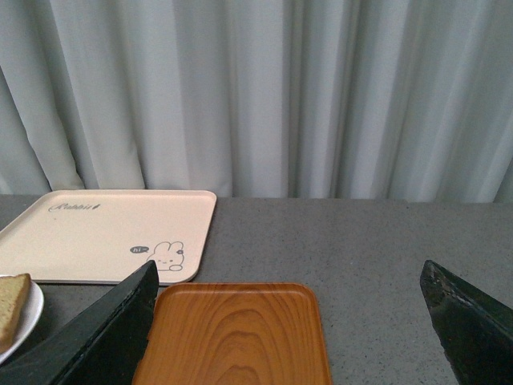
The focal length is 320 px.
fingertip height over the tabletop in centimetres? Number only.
27.9
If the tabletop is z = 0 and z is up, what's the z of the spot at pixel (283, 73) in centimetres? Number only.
25.9
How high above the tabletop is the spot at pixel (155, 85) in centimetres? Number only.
24.0
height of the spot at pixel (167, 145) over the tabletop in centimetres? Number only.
12.3
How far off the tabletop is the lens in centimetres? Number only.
34.8
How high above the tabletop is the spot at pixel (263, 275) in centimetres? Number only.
0.0
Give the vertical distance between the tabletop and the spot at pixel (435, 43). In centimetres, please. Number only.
30.6
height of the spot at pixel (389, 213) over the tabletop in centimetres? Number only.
0.0
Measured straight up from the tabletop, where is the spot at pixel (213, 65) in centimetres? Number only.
27.2
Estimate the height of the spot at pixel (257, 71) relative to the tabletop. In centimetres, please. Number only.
26.2
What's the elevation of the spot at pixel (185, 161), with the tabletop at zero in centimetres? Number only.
8.8
